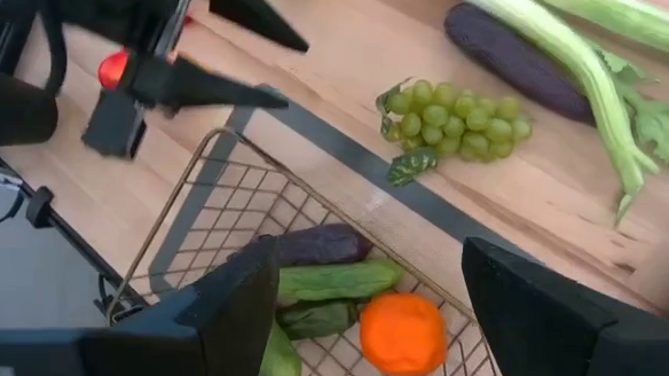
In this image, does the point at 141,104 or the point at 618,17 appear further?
the point at 618,17

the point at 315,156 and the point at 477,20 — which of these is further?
the point at 315,156

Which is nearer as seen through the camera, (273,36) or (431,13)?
(273,36)

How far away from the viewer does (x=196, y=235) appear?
45.0 cm

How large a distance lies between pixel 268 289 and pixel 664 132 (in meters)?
0.341

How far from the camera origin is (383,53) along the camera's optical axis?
37.1 cm

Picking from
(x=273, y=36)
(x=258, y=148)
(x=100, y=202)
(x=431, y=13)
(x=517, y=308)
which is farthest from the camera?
(x=100, y=202)

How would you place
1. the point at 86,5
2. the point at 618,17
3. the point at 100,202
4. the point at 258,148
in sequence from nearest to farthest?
1. the point at 86,5
2. the point at 618,17
3. the point at 258,148
4. the point at 100,202

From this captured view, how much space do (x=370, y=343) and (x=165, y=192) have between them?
314mm

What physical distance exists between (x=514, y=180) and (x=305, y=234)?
0.199 meters

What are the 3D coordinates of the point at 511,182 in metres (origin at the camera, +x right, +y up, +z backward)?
(0.158, 0.005, -0.328)

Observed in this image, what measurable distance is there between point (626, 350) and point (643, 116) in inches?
12.64

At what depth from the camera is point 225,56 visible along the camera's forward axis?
43.8cm

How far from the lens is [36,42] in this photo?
0.557m

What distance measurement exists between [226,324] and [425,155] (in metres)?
0.271

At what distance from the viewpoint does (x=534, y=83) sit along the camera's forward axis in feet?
0.996

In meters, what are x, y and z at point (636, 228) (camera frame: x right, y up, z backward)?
(0.246, -0.033, -0.295)

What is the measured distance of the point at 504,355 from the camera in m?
0.085

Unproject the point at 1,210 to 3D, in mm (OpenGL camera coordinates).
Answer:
(-531, -36, -599)

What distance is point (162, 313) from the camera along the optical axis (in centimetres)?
6.3

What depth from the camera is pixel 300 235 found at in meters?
0.365

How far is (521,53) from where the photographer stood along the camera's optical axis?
0.995 feet

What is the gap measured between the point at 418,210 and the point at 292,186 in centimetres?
13.7
